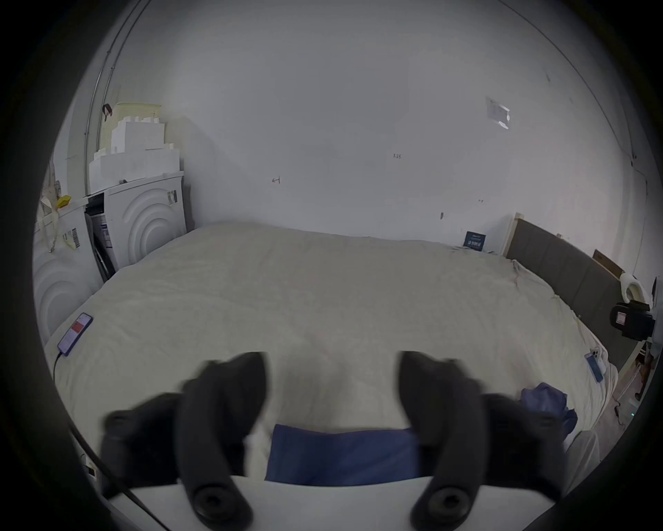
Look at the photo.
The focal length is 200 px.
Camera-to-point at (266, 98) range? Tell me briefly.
The point at (266, 98) sits 77.7 centimeters from the camera.
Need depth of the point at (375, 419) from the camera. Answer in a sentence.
The point at (375, 419) lies at roughly 24.8 centimeters from the camera.
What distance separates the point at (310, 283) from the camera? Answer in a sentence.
The distance between the lens and the point at (310, 283) is 57.7 centimeters.
